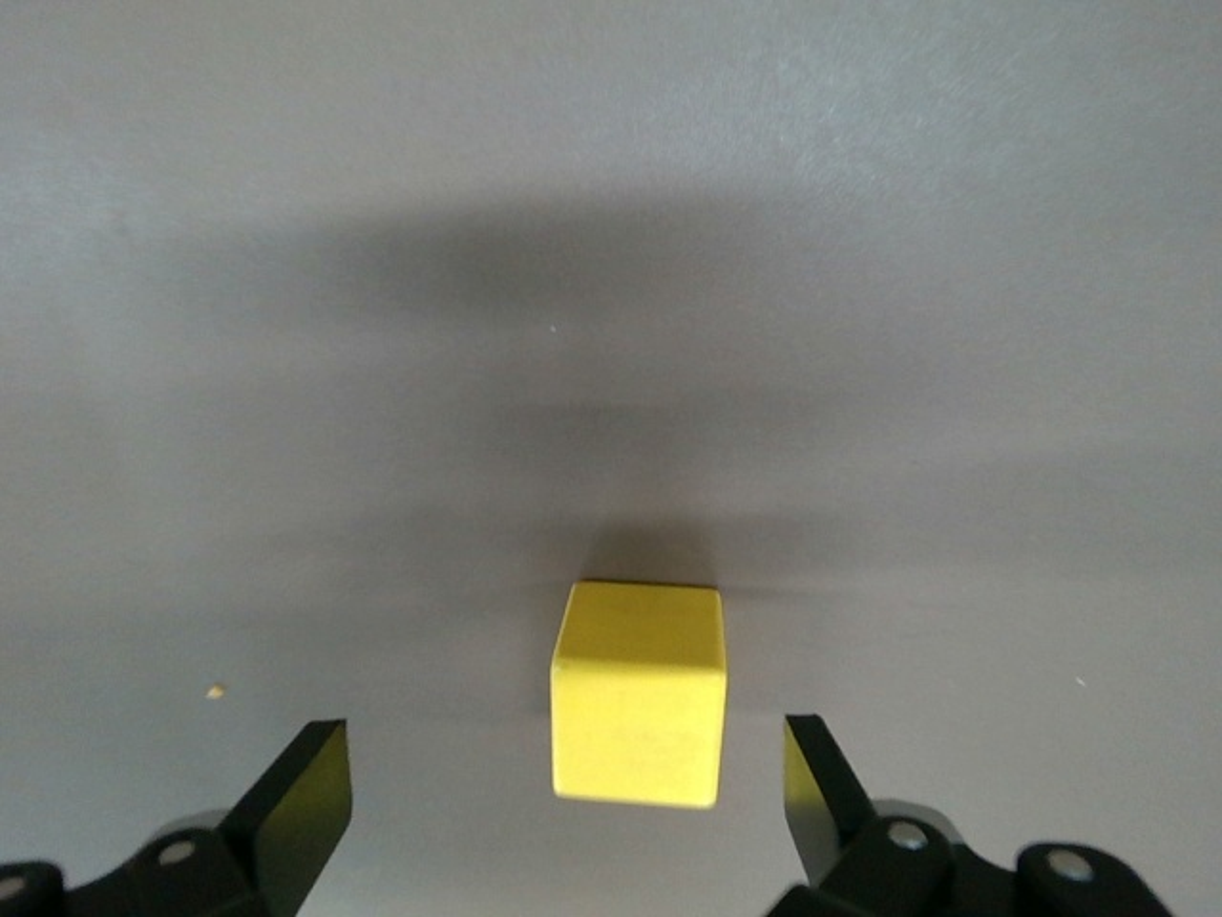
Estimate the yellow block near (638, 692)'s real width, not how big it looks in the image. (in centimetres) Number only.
5.0
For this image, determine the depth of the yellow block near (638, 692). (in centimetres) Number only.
20.9
